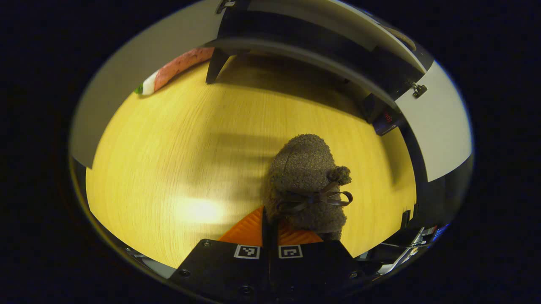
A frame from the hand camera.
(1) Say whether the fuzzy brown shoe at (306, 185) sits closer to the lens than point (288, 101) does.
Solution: yes
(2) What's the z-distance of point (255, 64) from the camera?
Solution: about 35.0 centimeters
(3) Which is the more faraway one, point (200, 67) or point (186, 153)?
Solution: point (200, 67)
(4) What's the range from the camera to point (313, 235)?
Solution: about 8.9 centimeters
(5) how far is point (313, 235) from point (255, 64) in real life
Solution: about 49.8 centimeters
